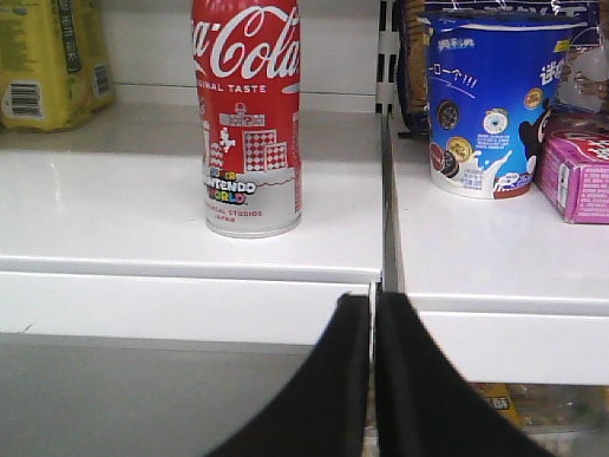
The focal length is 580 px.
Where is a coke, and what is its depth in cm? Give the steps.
Position in the image: (246, 80)
Edges: (198, 82), (299, 81)
Span in pixels = √((299 - 198)² + (82 - 81)²) = 101 px
Physical span ≈ 4.8 cm
Depth = focal length × physical span / span in pixels = 580 × 4.8 / 101 = 27.6 cm
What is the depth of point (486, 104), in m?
0.338
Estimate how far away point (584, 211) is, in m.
0.325
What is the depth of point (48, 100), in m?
0.469
